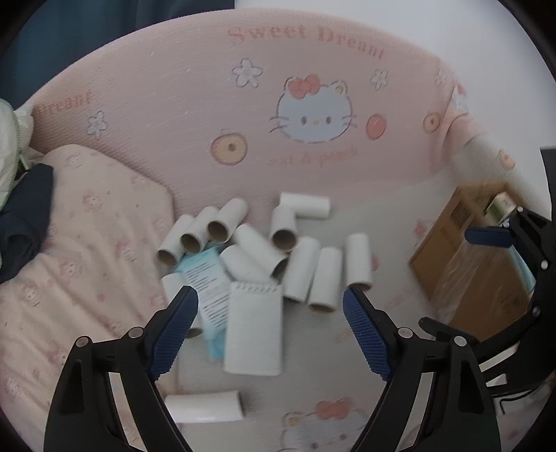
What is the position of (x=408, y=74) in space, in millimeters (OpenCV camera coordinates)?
(344, -399, 350)

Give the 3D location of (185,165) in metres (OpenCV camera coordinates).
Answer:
(-0.153, -0.112, 0.330)

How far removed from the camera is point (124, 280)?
0.848 ft

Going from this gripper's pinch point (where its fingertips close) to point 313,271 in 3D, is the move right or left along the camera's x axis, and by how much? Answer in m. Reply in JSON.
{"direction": "right", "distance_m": 0.062}

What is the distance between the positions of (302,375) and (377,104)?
1.851 feet

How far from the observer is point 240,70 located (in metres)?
0.26

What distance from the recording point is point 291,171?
417 millimetres

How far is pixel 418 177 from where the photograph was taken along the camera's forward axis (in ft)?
1.68

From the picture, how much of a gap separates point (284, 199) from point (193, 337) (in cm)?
30.2

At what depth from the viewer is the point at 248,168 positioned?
1.240ft

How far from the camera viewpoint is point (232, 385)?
9.62 inches

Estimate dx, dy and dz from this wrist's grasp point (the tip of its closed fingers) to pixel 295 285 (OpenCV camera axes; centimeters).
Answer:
(3.2, 4.6, 17.9)

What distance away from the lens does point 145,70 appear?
21.2 centimetres

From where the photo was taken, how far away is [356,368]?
253 mm

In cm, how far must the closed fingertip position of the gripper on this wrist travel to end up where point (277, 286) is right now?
18.2

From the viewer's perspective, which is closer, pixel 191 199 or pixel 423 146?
pixel 191 199

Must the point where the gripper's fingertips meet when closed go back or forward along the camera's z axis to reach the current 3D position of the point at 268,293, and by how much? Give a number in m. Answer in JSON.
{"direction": "forward", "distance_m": 0.169}

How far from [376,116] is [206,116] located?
15.08 inches

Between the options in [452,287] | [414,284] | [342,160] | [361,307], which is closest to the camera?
[361,307]

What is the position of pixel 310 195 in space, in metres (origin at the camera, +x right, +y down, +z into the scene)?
(0.073, -0.072, 0.423)

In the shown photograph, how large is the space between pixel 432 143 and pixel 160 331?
28.01 inches

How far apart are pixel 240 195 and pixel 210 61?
0.25 meters

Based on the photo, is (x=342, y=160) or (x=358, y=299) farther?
(x=342, y=160)

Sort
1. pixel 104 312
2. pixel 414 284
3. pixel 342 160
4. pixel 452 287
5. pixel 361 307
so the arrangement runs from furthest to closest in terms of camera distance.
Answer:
1. pixel 342 160
2. pixel 414 284
3. pixel 452 287
4. pixel 104 312
5. pixel 361 307

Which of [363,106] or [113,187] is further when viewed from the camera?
[363,106]

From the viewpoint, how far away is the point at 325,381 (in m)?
0.24

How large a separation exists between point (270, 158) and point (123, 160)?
0.891 feet
